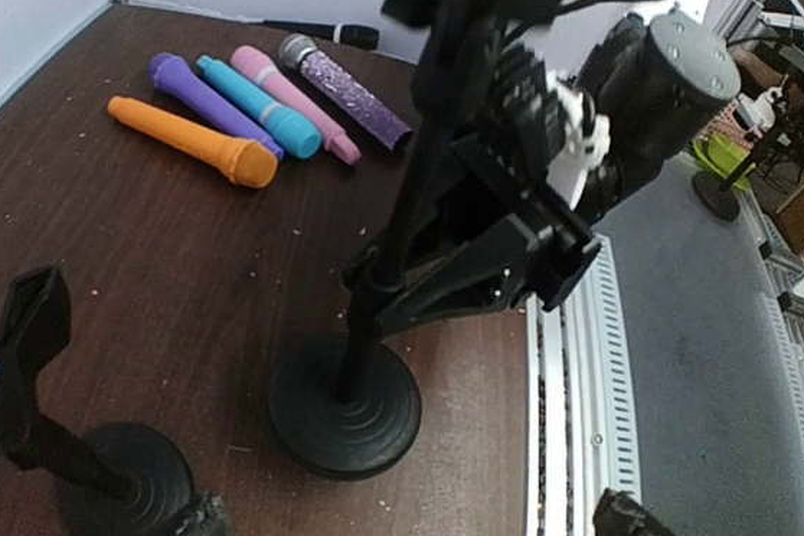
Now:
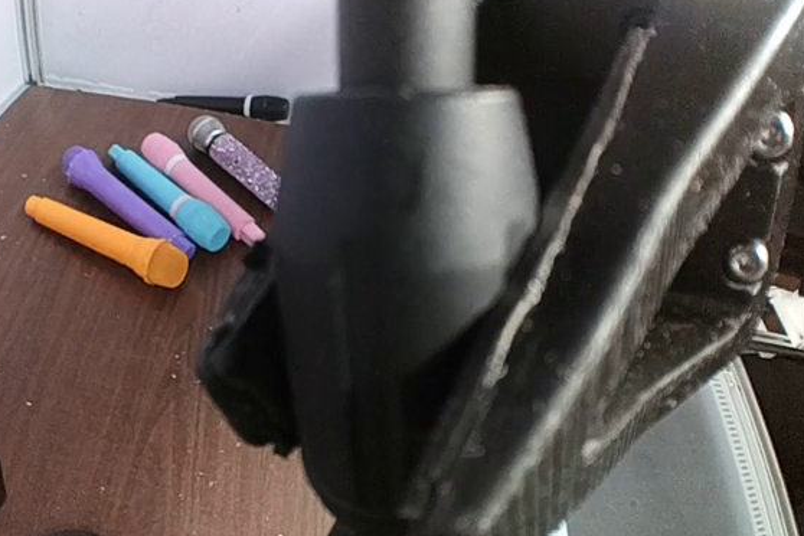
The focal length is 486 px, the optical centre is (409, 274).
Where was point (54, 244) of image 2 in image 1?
[134, 143]
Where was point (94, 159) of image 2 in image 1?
[183, 65]
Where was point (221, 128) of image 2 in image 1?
[313, 47]
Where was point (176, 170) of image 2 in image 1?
[267, 81]
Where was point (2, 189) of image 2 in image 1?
[83, 92]
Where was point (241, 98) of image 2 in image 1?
[331, 26]
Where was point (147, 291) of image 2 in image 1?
[231, 191]
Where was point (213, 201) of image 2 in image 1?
[305, 111]
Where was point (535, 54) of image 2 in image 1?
moved
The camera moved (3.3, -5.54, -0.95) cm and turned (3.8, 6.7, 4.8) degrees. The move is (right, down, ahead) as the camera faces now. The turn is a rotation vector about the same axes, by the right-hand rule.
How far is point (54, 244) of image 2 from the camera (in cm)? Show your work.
Match in image 1: (134, 143)
Lens distortion: too large to triangulate
Estimated depth ≈ 46.0 cm
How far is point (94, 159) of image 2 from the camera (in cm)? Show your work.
Match in image 1: (183, 65)
Lens distortion: too large to triangulate
Estimated depth ≈ 50.5 cm
